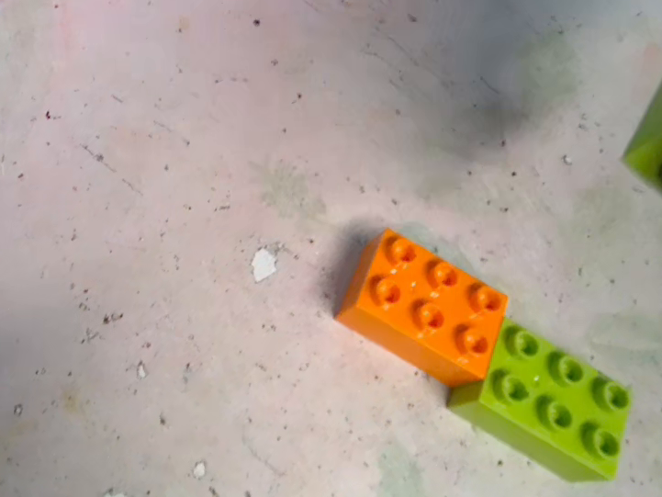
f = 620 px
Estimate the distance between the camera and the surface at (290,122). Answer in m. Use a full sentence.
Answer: The distance from the camera to the surface at (290,122) is 0.260 meters.
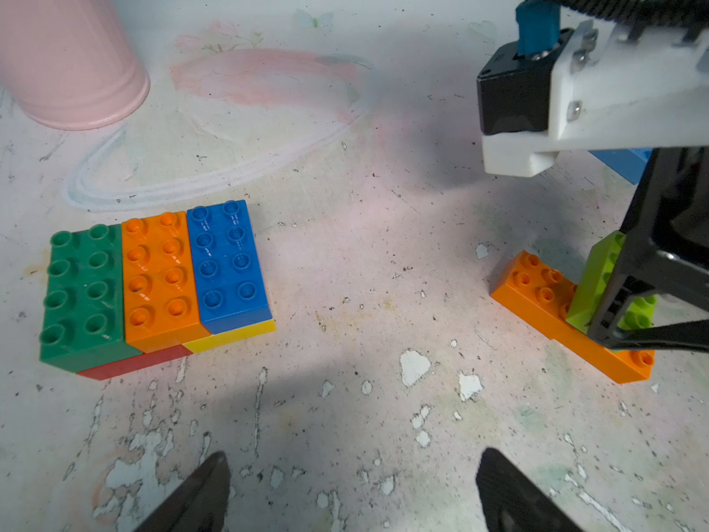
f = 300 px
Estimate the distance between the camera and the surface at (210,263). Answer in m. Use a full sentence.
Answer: The distance from the camera to the surface at (210,263) is 0.149 meters.
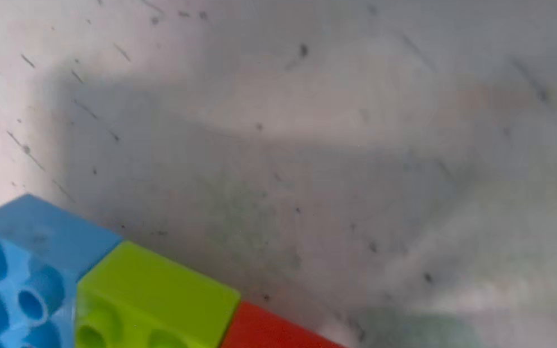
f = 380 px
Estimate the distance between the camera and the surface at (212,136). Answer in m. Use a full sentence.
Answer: The distance from the camera to the surface at (212,136) is 0.097 meters.
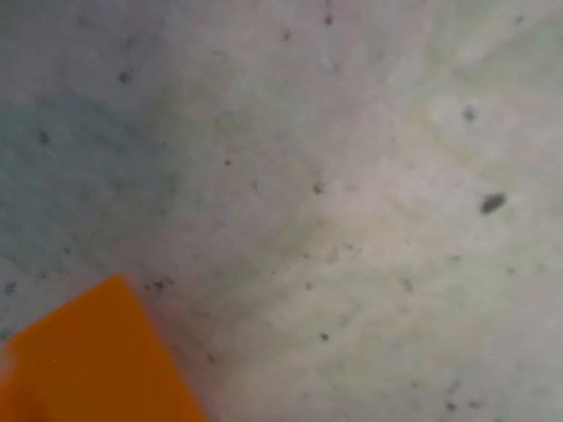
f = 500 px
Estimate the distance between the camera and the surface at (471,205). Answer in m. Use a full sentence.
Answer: The distance from the camera to the surface at (471,205) is 0.073 meters.
